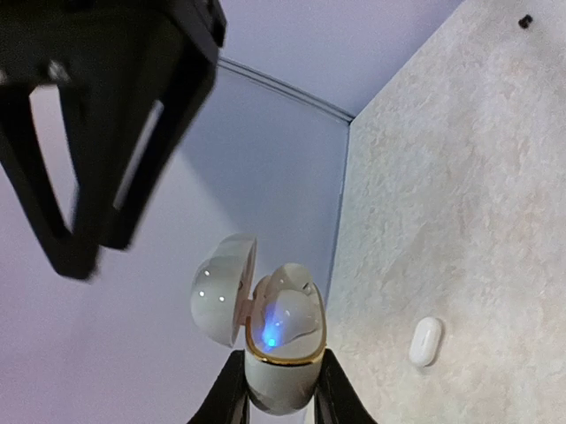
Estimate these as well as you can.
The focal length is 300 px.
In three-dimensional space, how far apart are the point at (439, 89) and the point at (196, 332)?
Approx. 27.7 inches
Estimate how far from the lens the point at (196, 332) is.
Approx. 22.7 inches
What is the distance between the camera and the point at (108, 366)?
Approx. 18.9 inches
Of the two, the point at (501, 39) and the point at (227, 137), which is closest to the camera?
The point at (501, 39)
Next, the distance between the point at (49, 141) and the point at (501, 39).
Approx. 38.8 inches
